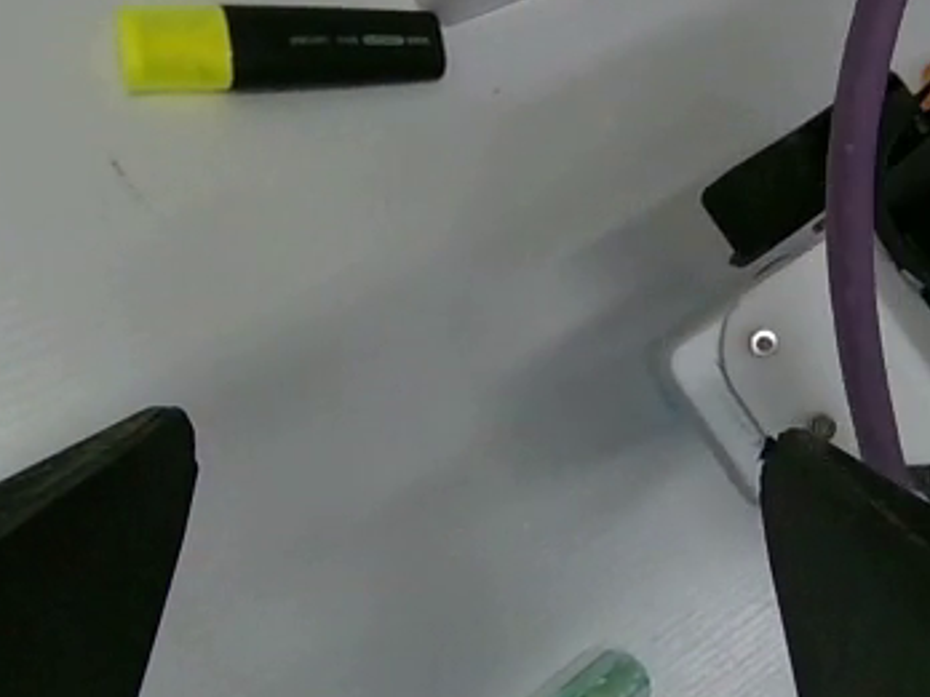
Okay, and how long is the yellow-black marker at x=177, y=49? about 10.3 centimetres
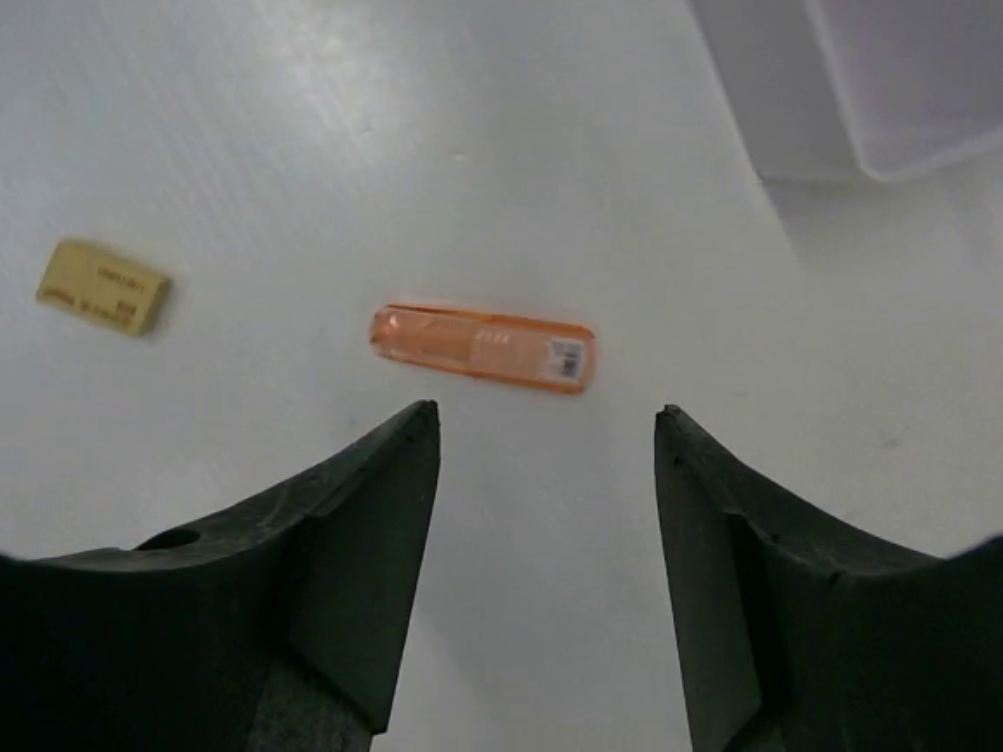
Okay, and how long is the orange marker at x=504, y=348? about 8.4 centimetres
